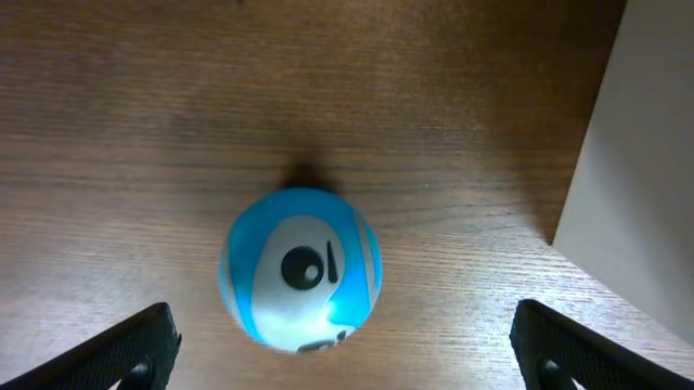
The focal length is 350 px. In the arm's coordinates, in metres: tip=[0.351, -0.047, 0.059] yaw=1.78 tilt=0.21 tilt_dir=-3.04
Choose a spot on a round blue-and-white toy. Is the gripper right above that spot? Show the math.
Round blue-and-white toy: at (299, 261)
Going straight down, the gripper lands at: (344, 291)
Gap right in the picture ~ -0.014 m
Gap up in the picture ~ 0.010 m
Picture right, in the arm's axes = (cos(yaw), sin(yaw)) = (cos(1.78), sin(1.78)) = (-0.208, 0.978)
Picture up, in the arm's axes = (-sin(yaw), cos(yaw)) = (-0.978, -0.208)
Move = gap right * picture right + gap up * picture up = -0.014 * (-0.208, 0.978) + 0.010 * (-0.978, -0.208) = (-0.007, -0.016) m
Target = tip + move = (0.351, -0.047) + (-0.007, -0.016) = (0.344, -0.063) m
Distance to move = sqrt((-0.007)**2 + (-0.016)**2) = 0.017 m
Lined up (within 0.02 m)? 0.017 < 0.02, so yes
